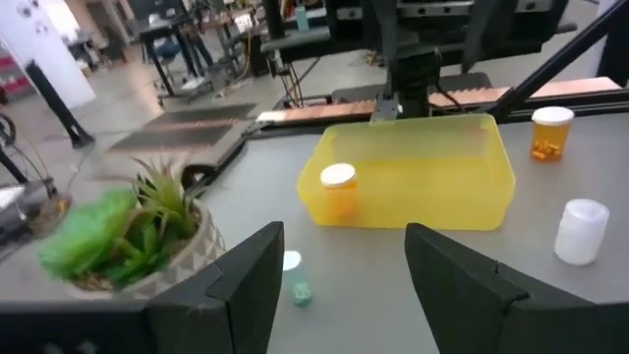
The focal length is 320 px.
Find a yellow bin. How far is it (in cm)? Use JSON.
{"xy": [435, 178], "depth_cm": 46.5}
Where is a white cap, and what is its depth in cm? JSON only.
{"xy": [548, 116], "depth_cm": 42.8}
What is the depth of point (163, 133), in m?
3.326
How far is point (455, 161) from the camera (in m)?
0.488
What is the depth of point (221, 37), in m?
4.206
